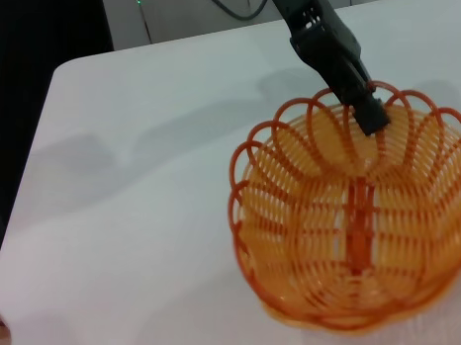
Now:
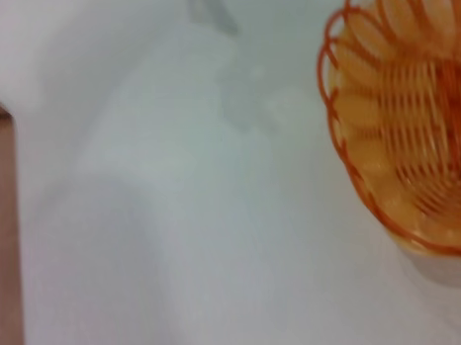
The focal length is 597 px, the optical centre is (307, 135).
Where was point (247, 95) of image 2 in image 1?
[246, 339]
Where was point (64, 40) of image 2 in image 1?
[79, 264]
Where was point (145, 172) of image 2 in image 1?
out of view
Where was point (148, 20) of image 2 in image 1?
[164, 251]
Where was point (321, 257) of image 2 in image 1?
out of view
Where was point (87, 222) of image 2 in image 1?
out of view
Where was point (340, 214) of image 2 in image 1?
out of view
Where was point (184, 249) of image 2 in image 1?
out of view
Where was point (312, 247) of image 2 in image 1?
out of view
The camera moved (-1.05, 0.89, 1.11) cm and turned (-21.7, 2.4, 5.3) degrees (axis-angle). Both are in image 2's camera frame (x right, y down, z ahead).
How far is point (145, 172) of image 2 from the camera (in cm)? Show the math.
Match in image 1: out of view, so can't triangulate
Depth by eye ≈ 35.2 cm
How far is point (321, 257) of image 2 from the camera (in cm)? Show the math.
Match in image 1: out of view, so can't triangulate
Depth by eye ≈ 30.8 cm
